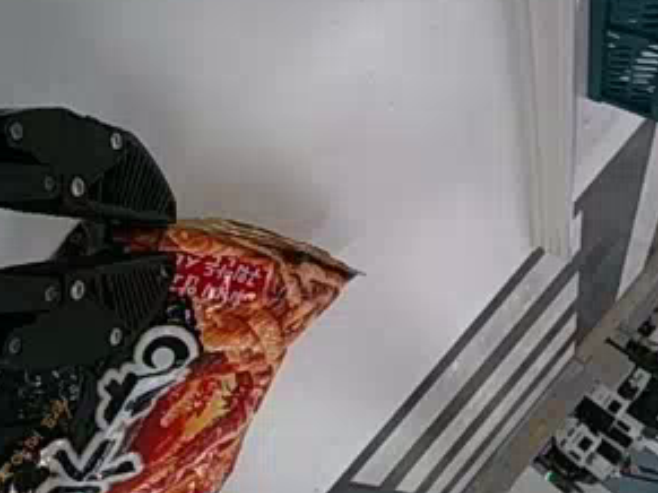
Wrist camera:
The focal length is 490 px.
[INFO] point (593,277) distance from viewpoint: 174 inches
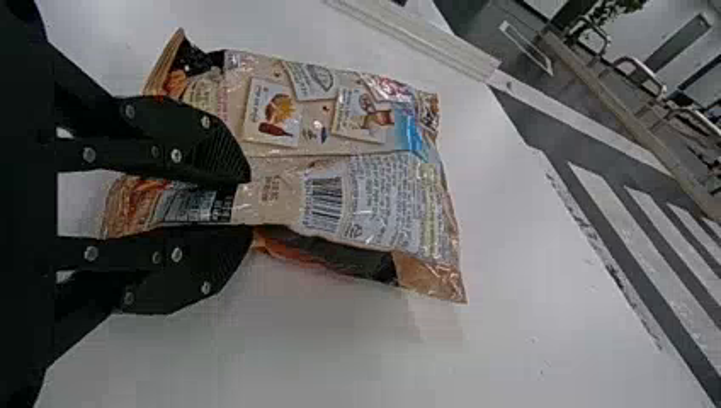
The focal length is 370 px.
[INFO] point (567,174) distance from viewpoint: 117 inches
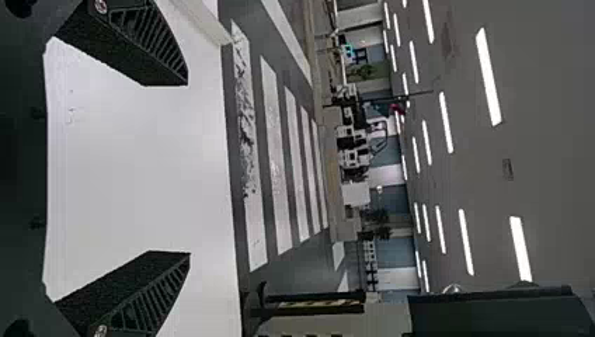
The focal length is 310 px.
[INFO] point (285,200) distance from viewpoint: 146 inches
